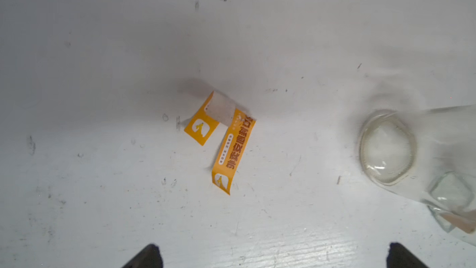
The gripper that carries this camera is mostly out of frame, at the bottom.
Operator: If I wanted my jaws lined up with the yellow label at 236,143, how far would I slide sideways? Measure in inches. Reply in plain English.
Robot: 1.2 inches to the left, roughly.
